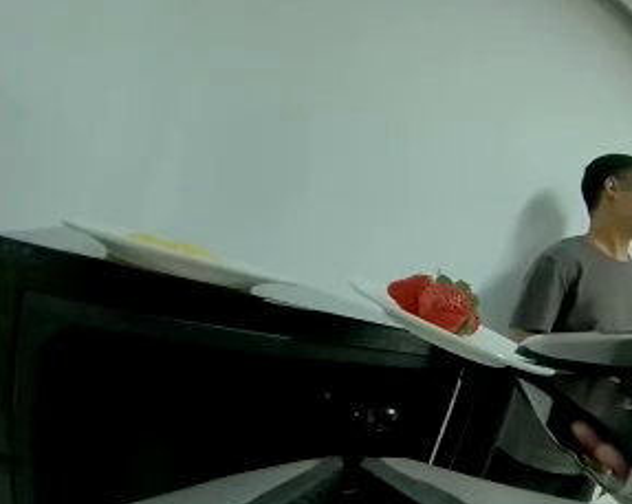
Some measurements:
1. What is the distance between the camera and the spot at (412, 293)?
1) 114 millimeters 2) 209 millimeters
2) 209 millimeters
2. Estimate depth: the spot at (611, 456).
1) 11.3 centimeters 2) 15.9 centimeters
1) 11.3 centimeters
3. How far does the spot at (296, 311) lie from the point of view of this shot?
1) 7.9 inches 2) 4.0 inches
1) 7.9 inches
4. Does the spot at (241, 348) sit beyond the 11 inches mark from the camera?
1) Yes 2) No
2) No
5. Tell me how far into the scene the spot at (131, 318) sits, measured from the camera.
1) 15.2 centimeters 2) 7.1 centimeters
1) 15.2 centimeters
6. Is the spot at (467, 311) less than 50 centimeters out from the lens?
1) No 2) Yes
2) Yes
